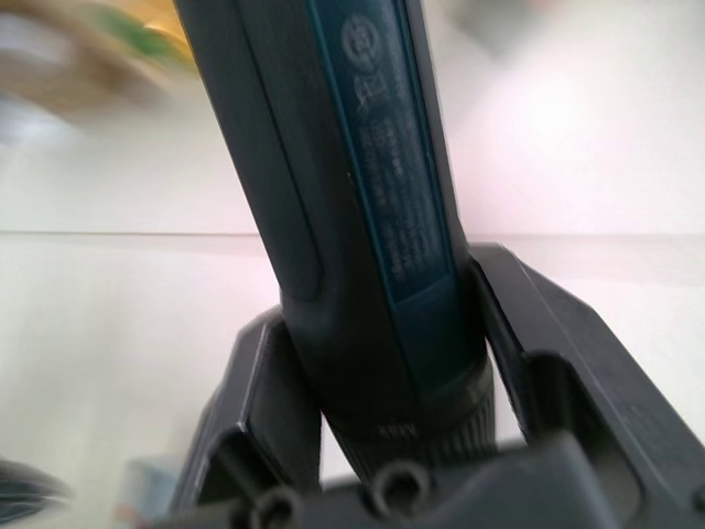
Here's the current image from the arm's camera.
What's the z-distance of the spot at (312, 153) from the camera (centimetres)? 5.7 centimetres
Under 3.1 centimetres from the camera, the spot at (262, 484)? no
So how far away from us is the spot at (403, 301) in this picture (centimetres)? 6.4 centimetres
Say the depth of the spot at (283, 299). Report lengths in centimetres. 7.2 centimetres
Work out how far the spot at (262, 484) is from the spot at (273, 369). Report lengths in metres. 0.017 metres
